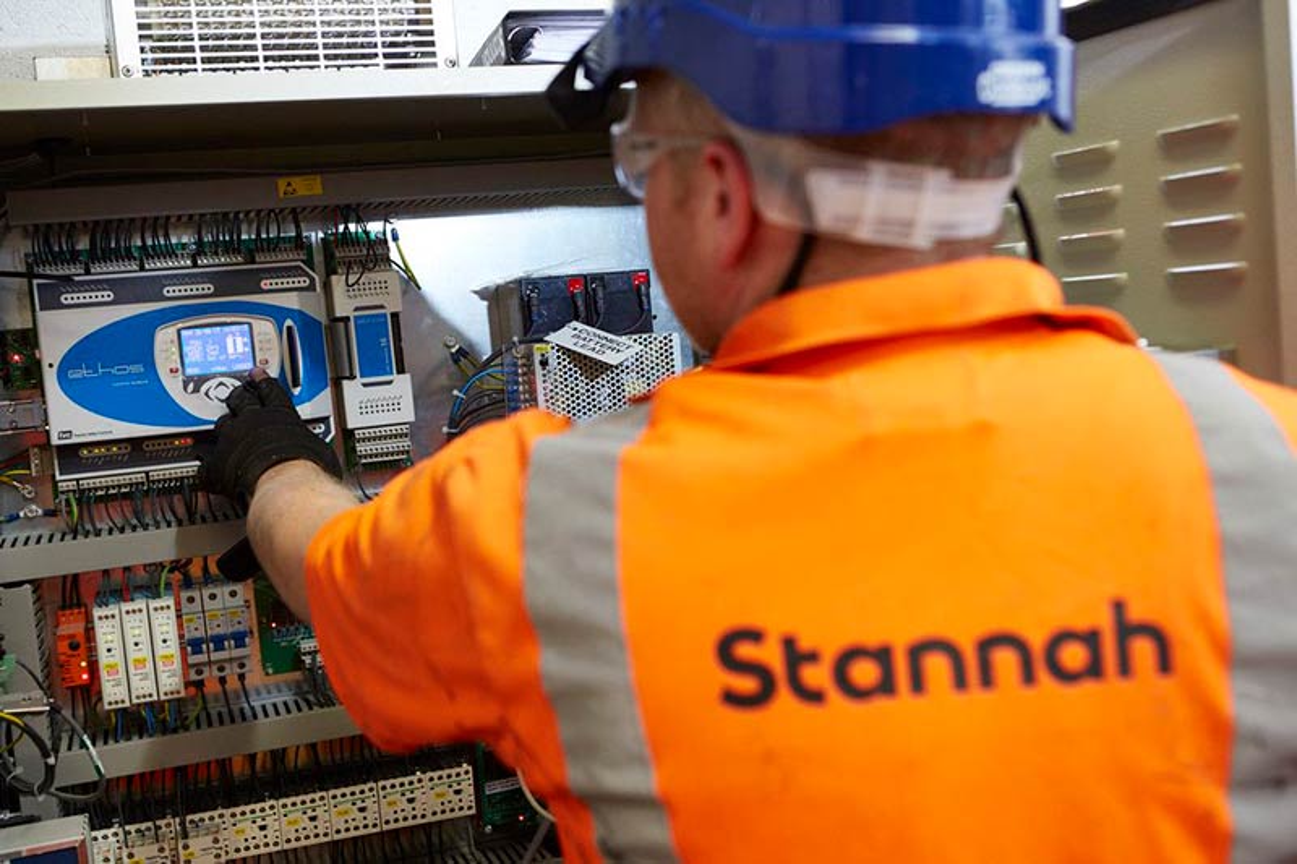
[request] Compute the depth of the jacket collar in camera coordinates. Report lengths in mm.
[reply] Approx. 934 mm
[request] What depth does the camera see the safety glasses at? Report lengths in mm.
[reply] Approx. 1018 mm
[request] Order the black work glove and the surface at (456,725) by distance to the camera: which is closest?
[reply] The surface at (456,725)
